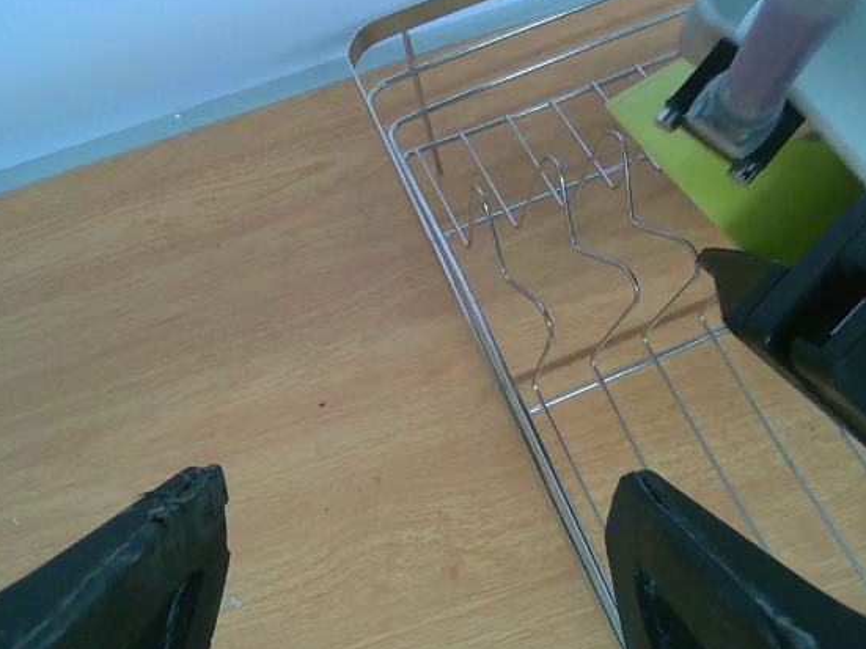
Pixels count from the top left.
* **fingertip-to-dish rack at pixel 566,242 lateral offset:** Right 9 cm.
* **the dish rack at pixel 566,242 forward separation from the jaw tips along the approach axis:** 27 cm.
